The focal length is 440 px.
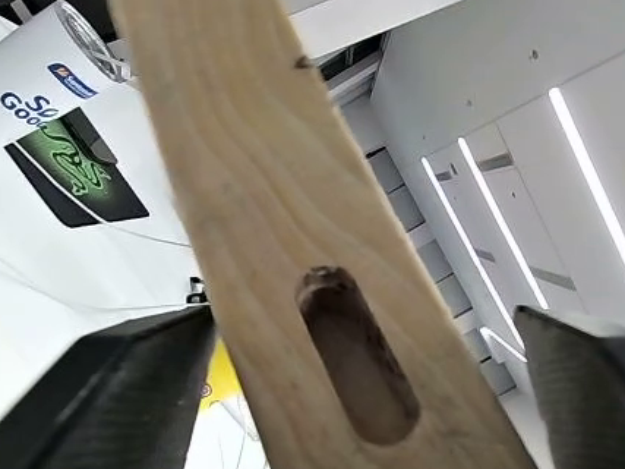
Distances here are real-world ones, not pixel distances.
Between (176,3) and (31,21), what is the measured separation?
456 mm

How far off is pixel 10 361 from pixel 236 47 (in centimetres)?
39.2

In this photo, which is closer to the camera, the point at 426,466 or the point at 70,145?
the point at 426,466

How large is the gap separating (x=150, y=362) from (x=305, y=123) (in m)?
0.063

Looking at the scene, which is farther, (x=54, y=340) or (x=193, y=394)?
(x=54, y=340)

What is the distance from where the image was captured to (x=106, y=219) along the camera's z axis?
707mm

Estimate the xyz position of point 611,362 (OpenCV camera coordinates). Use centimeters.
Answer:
(4.2, 1.8, 5.6)

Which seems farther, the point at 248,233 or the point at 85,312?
the point at 85,312

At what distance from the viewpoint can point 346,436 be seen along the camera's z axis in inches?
2.94

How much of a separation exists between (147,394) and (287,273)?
0.034 meters

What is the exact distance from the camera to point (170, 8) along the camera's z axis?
0.413ft

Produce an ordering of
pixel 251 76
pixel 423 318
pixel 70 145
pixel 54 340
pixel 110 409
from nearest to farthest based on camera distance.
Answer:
pixel 110 409 < pixel 423 318 < pixel 251 76 < pixel 54 340 < pixel 70 145

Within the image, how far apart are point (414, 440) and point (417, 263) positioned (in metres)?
0.035

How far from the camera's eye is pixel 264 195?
100 millimetres

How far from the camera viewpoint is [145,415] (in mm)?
72

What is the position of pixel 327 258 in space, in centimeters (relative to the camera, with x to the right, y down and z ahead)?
(0.3, 0.5, 9.2)

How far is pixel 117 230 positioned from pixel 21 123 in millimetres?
229

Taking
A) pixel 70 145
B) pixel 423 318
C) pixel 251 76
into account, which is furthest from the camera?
pixel 70 145

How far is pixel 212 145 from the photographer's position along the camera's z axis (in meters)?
0.107

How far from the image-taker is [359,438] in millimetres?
74

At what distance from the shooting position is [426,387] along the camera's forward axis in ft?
0.252

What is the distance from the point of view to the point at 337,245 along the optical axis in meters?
0.093

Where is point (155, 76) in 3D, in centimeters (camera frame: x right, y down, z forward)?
(-3.7, -3.7, 11.7)
